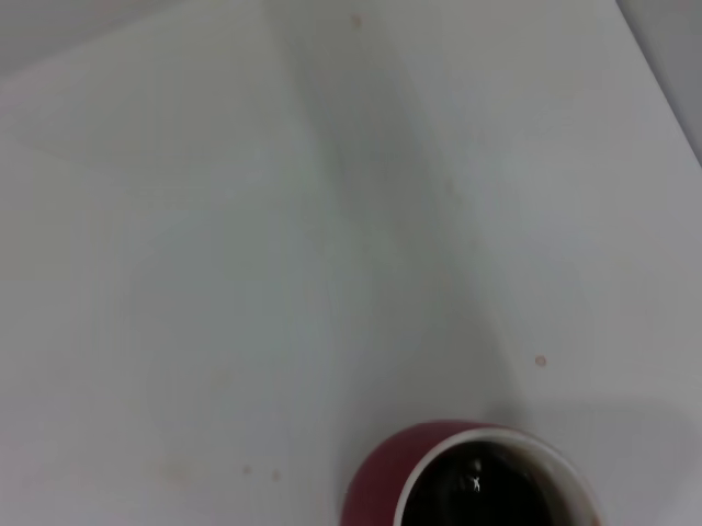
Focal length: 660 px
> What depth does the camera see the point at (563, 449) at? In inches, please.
12.9 in.
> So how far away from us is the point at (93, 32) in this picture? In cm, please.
34.6 cm.
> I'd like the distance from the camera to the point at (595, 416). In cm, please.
33.5 cm.
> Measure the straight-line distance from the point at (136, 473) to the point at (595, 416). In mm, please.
219 mm.
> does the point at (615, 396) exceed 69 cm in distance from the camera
No.
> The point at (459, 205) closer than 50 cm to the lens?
Yes.
